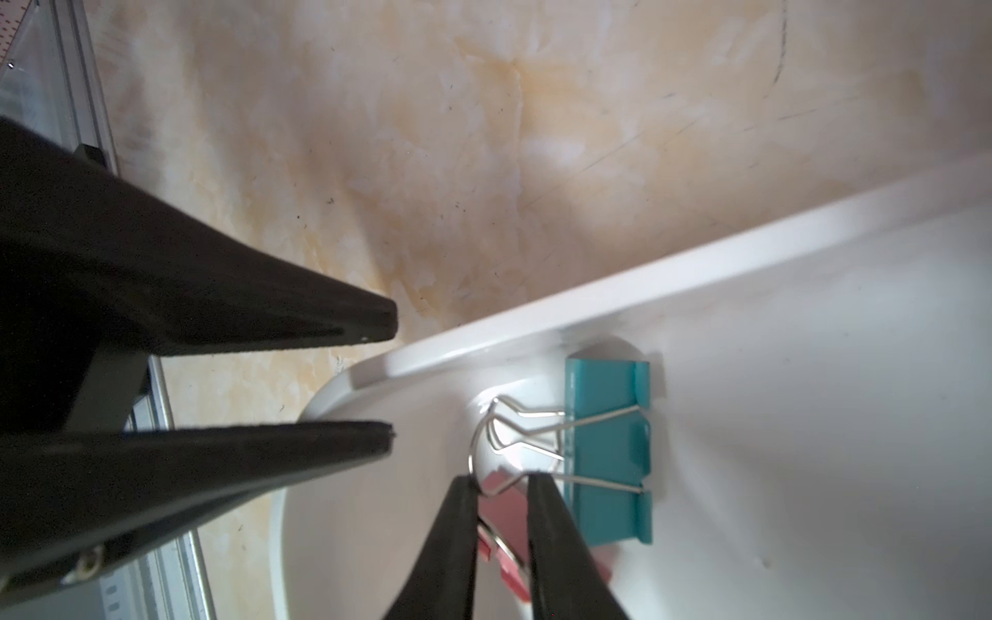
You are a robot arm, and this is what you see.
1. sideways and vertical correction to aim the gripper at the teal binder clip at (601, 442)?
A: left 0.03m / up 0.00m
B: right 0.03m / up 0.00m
B
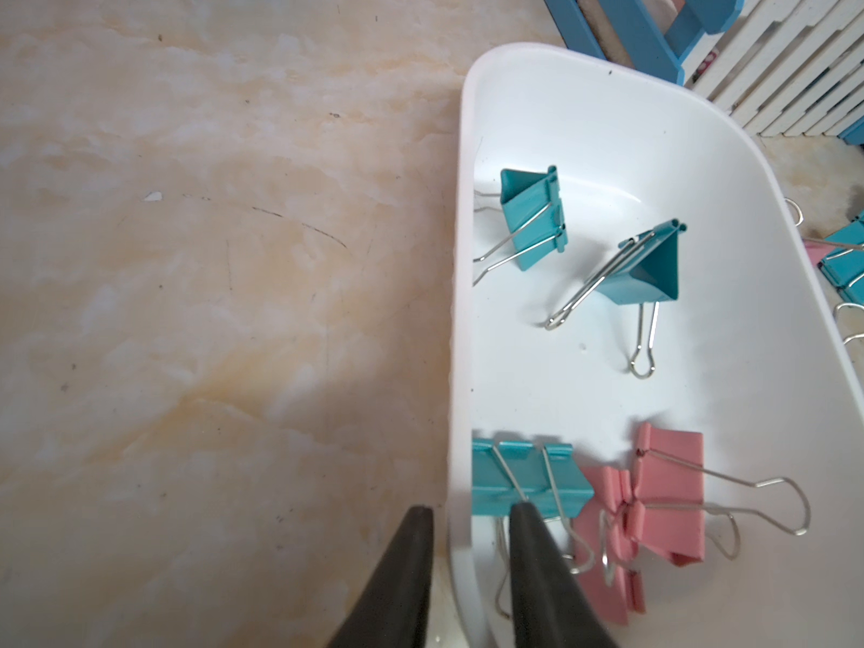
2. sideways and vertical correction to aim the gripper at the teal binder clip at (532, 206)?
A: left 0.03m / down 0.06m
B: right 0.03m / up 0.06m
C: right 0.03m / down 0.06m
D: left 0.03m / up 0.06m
B
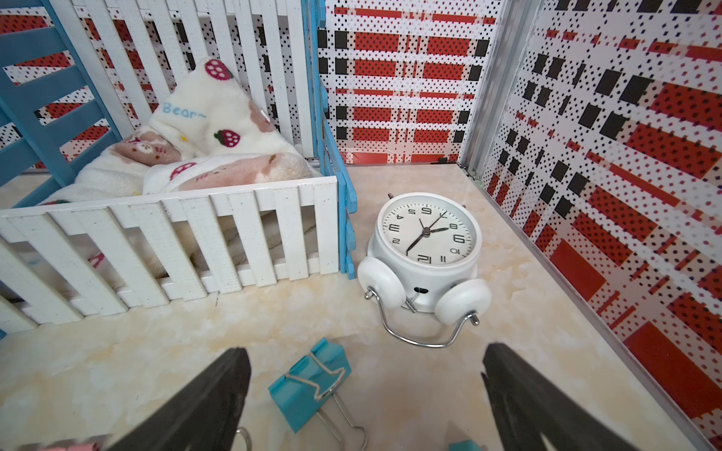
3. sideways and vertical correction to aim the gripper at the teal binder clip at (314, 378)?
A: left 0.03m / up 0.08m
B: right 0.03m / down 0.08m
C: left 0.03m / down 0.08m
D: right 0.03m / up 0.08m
C
